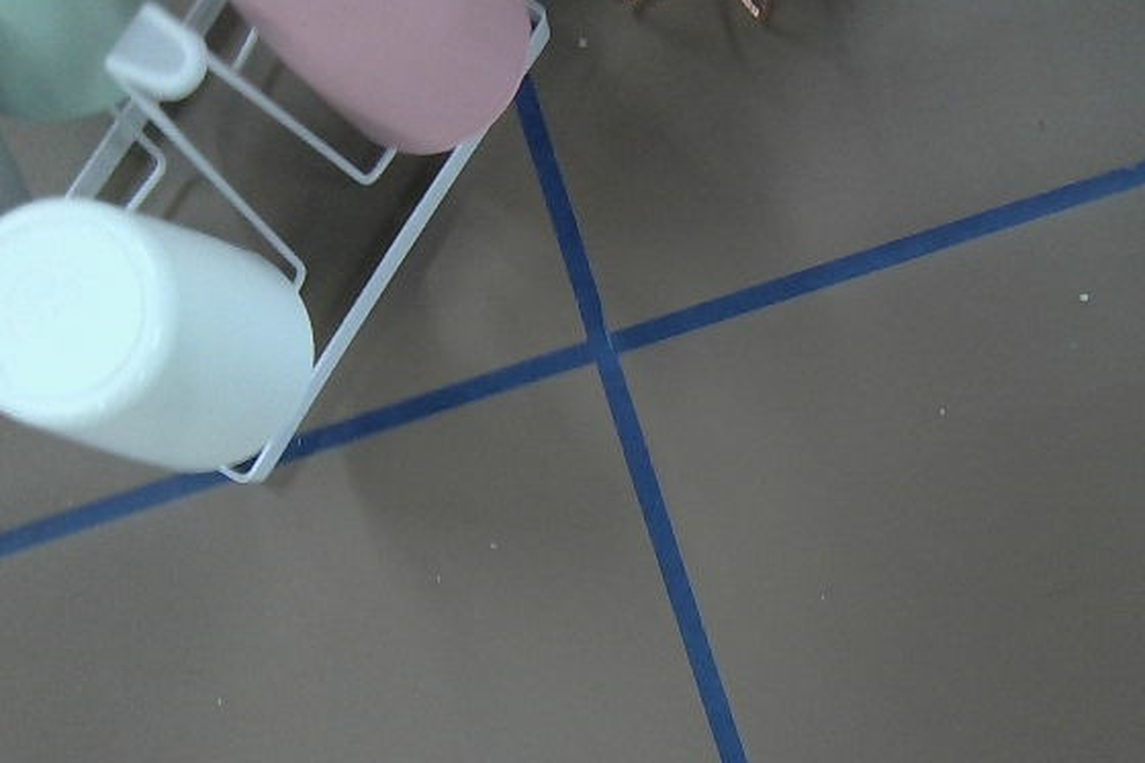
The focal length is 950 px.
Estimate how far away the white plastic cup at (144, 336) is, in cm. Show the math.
Actual span ≈ 6.2 cm
Opposite edges: (111, 450), (176, 228)
Span in pixels = √((176 − 111)² + (450 − 228)²) = 231 px
Depth = focal length × actual span ÷ span in pixels = 950 × 6.2 ÷ 231 = 25.5 cm
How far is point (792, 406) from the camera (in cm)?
39.5
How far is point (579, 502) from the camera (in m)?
0.39
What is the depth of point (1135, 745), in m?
0.38
